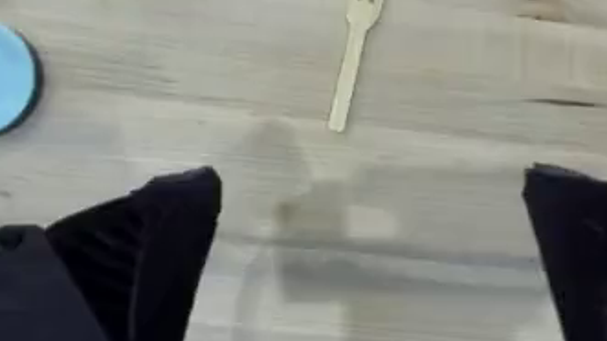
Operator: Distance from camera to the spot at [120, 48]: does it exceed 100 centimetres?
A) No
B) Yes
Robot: A) No
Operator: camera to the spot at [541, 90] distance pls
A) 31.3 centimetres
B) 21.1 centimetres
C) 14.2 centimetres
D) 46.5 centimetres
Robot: D) 46.5 centimetres
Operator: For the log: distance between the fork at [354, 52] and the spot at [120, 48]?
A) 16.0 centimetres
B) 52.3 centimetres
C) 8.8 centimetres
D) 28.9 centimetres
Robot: A) 16.0 centimetres
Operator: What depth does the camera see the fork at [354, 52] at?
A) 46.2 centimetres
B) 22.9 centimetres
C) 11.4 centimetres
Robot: A) 46.2 centimetres
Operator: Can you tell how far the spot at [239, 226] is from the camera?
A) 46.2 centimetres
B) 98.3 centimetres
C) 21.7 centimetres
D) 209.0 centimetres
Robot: A) 46.2 centimetres
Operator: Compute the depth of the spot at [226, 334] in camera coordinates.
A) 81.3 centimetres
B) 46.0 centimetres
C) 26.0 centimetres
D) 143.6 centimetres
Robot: B) 46.0 centimetres
